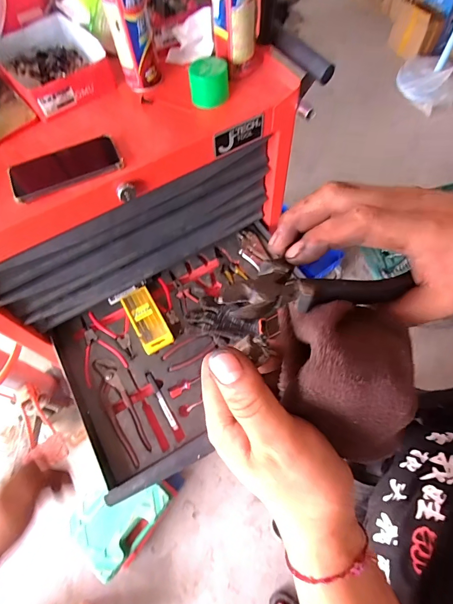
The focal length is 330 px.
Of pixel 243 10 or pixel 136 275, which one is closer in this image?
pixel 243 10

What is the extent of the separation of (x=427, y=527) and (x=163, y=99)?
665 mm

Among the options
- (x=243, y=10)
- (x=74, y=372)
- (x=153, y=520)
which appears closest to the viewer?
(x=243, y=10)

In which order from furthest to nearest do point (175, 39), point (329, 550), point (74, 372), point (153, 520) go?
point (153, 520)
point (74, 372)
point (175, 39)
point (329, 550)

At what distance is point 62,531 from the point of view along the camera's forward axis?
116.6 cm

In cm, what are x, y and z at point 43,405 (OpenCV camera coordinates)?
(-62.9, 35.6, 112.3)

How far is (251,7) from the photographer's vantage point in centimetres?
52.3

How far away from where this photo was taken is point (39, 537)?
114.6 cm

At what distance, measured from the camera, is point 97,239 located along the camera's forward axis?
601mm

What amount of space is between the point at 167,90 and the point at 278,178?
0.282m

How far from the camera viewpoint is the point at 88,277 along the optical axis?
66.4cm

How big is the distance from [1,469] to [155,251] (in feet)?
3.943

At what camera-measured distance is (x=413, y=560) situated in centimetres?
24.7

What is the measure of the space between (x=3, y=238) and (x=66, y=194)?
0.387 feet

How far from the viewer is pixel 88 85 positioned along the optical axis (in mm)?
586

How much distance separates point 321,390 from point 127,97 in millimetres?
638

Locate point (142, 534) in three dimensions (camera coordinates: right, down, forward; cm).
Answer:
(-26.1, 71.6, 100.4)

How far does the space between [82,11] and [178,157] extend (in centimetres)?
34.2

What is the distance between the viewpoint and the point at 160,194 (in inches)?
23.37

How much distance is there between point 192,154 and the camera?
1.813 ft

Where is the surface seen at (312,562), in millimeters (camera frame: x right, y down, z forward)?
(48, 145, 183)

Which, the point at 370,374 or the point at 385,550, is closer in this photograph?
the point at 370,374

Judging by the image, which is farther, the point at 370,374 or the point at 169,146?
the point at 169,146
